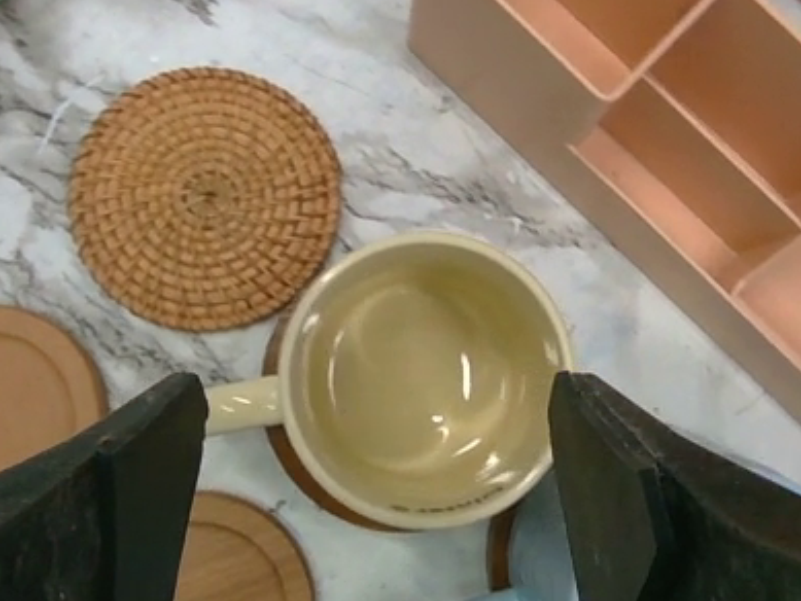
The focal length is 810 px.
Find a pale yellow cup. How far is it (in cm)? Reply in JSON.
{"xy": [425, 346], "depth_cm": 31.1}
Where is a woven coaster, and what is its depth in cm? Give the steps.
Location: (206, 175)
Endpoints: (68, 199), (338, 199)
Span in pixels = 338 - 68 = 270 px
Actual span ≈ 10.6 cm
Depth = focal length · actual span / span in pixels = 810 · 10.6 / 270 = 31.8 cm
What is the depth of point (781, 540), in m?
0.07
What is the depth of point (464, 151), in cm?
33.7
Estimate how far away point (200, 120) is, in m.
0.33
